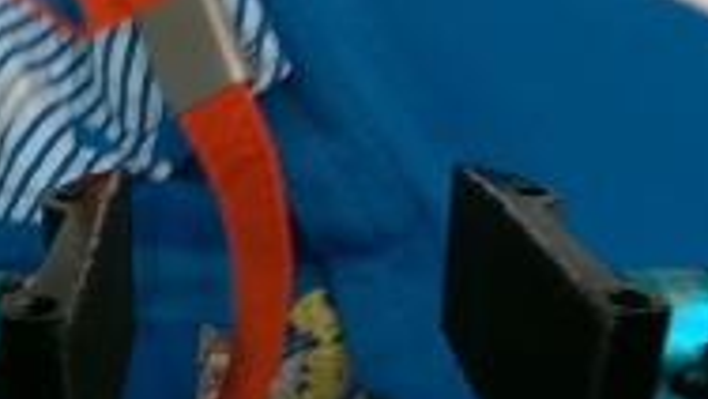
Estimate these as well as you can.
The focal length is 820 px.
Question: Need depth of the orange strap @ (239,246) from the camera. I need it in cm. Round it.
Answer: Looks like 15 centimetres.

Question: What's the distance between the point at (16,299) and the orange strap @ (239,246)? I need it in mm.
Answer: Somewhere around 80 millimetres.

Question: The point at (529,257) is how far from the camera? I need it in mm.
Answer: Looks like 94 millimetres.

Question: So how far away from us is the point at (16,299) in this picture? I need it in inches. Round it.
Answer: Roughly 3 inches.

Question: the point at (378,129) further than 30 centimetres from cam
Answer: nope

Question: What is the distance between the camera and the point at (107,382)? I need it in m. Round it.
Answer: The camera is 0.09 metres from the point at (107,382).

